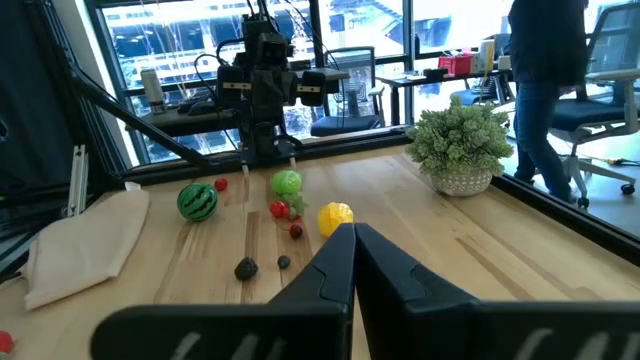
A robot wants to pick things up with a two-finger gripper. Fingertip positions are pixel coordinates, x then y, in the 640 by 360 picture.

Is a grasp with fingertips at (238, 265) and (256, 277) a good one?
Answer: Yes

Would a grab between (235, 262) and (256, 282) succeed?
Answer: Yes

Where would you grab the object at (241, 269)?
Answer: [[234, 260], [260, 283]]

